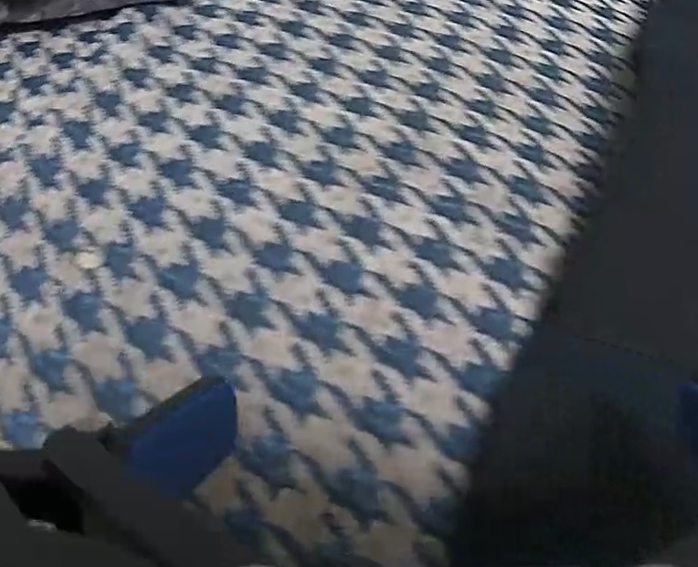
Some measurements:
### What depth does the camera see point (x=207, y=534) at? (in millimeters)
73 millimeters

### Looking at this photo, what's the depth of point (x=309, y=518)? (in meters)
0.168 meters

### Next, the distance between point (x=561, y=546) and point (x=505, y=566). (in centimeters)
1.5 centimeters

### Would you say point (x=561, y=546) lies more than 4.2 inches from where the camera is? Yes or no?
yes

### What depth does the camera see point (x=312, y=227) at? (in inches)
9.0 inches

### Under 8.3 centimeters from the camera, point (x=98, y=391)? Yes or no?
no

